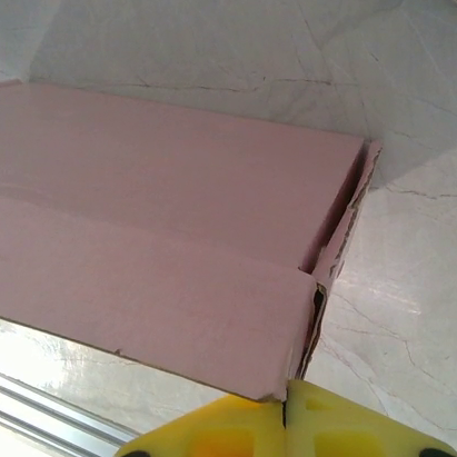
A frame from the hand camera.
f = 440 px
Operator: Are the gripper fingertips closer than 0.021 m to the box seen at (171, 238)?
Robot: No
